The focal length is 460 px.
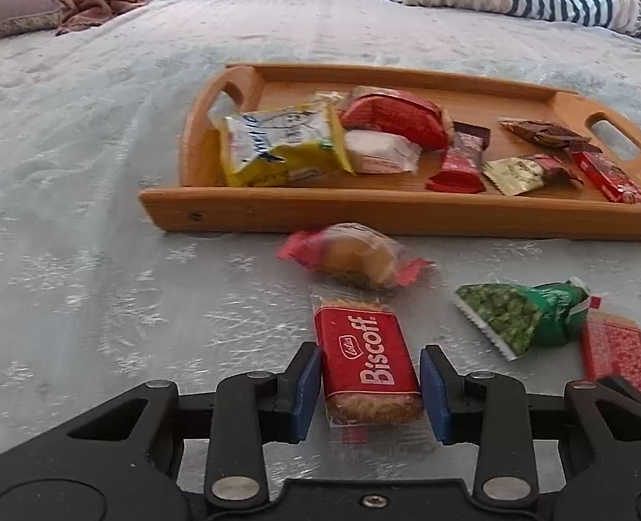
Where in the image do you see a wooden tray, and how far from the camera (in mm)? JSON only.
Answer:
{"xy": [421, 218], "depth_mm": 244}

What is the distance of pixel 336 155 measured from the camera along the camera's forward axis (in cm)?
25.7

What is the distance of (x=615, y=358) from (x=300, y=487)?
16.8 cm

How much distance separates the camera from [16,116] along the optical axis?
40.1 centimetres

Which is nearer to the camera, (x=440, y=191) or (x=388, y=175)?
(x=440, y=191)

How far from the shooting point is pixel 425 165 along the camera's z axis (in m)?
0.303

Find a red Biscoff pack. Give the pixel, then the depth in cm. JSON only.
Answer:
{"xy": [368, 364], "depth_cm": 14.6}

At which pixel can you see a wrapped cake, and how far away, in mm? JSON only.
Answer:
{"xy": [359, 255], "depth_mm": 206}

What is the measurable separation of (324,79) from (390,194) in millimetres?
241

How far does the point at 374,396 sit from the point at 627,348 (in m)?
0.127

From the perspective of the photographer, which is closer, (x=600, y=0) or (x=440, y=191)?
(x=440, y=191)

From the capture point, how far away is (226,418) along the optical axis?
0.085 metres

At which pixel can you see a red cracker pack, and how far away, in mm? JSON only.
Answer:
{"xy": [619, 351], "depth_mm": 171}

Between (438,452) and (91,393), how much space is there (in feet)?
0.443

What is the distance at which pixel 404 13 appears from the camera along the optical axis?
893 mm

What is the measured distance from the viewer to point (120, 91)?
40.8cm

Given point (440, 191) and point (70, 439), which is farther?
point (440, 191)

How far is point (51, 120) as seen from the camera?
380 mm

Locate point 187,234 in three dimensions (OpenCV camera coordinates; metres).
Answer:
(-0.075, -0.014, 0.251)

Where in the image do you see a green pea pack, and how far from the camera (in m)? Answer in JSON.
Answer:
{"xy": [520, 314], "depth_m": 0.177}

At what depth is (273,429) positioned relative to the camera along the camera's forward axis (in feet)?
0.330

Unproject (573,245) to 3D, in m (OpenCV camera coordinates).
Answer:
(0.151, -0.008, 0.248)
